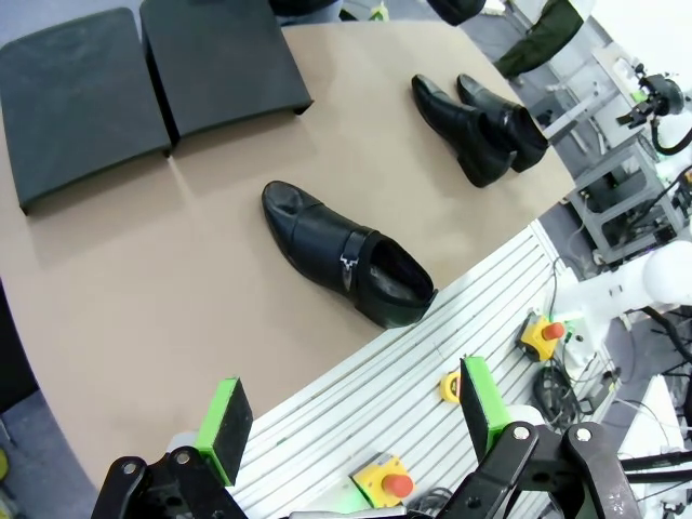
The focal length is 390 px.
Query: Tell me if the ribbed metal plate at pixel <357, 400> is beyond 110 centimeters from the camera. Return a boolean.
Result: false
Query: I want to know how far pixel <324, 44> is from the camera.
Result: 70.9 centimeters
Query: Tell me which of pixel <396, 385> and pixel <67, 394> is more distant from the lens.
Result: pixel <396, 385>
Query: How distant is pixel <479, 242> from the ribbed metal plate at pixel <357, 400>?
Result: 35.7 centimeters
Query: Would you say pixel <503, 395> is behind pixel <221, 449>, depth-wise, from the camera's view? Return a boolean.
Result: true
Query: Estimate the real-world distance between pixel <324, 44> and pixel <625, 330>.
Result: 274.9 centimeters
